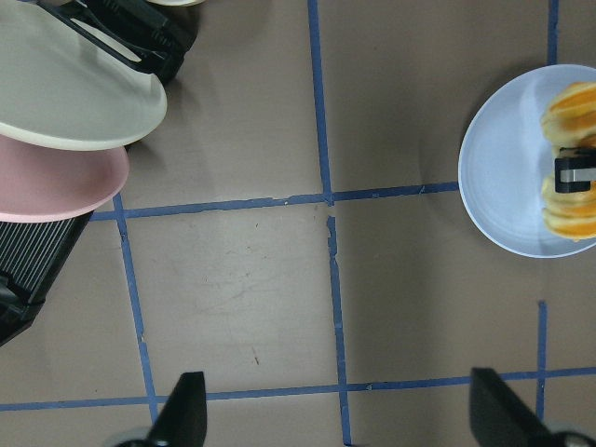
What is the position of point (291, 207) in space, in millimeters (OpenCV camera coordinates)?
(-11, -21, 495)

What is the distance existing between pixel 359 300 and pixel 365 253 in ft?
0.190

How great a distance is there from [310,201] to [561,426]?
1.397 ft

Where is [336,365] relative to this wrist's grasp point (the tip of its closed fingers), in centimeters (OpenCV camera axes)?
(3.2, 11.6, 37.4)

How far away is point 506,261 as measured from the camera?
500mm

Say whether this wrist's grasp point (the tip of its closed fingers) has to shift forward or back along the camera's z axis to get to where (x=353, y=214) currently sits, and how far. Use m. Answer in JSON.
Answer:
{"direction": "forward", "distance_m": 0.334}

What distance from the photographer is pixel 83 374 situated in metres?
0.547

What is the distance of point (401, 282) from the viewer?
51.0 centimetres

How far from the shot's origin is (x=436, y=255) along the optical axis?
502 mm

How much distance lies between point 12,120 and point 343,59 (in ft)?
1.020

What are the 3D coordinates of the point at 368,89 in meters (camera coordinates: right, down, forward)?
(0.073, -0.146, 0.465)

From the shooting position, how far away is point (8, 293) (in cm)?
50.2

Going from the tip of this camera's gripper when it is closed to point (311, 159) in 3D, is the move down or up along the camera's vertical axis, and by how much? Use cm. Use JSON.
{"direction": "up", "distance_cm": 13.1}

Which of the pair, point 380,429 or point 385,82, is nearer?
point 385,82

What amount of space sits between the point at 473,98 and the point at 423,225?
14.8 centimetres

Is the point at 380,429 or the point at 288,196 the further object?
the point at 380,429

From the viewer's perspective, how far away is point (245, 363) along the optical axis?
1.762ft

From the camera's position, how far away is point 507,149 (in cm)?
47.1

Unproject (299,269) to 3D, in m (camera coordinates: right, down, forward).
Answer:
(-0.001, 0.052, 0.510)

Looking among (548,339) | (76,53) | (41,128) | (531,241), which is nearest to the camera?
(41,128)

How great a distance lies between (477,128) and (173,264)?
0.372 metres

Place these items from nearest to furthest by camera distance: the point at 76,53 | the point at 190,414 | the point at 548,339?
the point at 190,414, the point at 76,53, the point at 548,339

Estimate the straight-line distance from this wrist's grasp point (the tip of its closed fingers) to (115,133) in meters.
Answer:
0.301

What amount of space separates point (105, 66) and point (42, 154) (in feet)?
0.368

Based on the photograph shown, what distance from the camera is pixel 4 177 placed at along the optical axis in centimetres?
36.2

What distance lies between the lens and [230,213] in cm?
49.8

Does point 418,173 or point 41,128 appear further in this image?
point 418,173
